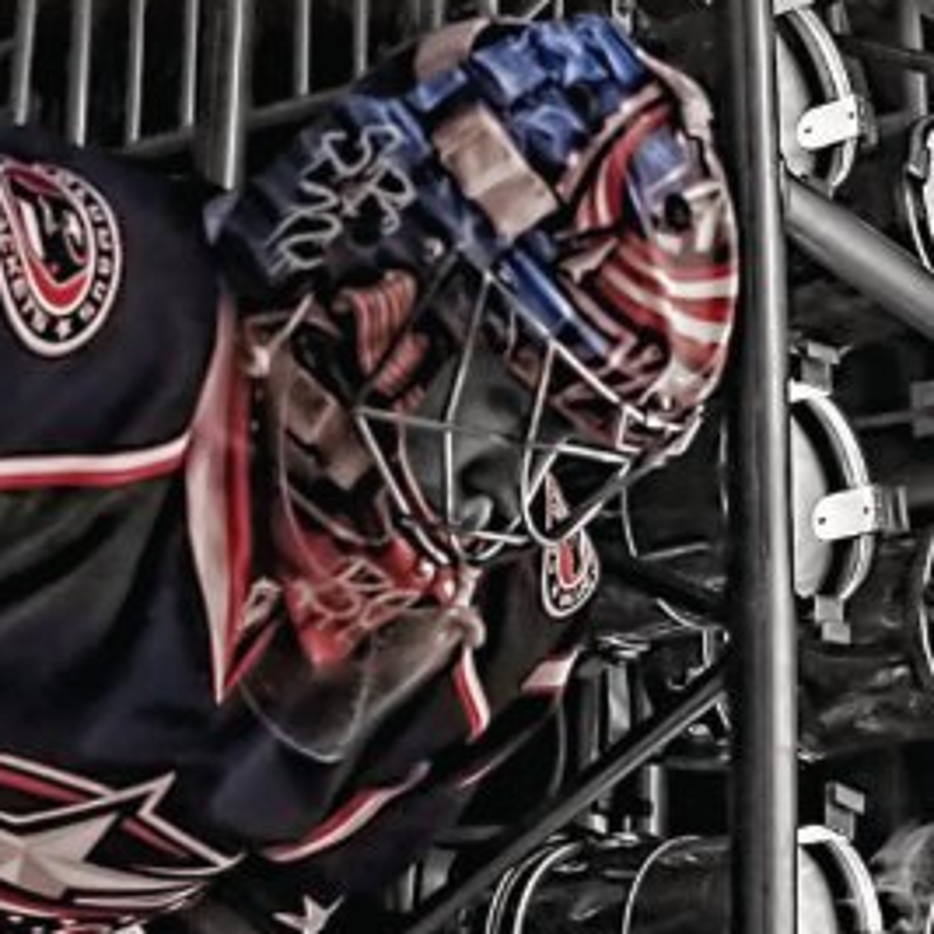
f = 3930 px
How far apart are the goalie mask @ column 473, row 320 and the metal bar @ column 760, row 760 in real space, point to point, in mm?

That's roughly 330mm.

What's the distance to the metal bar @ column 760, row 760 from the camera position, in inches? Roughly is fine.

Around 84in.

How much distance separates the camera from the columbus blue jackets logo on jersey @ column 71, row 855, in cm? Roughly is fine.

Close to 213cm.

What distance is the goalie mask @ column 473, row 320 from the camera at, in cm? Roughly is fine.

197cm or so.

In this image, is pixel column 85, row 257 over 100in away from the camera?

No

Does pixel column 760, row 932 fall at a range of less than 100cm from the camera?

No

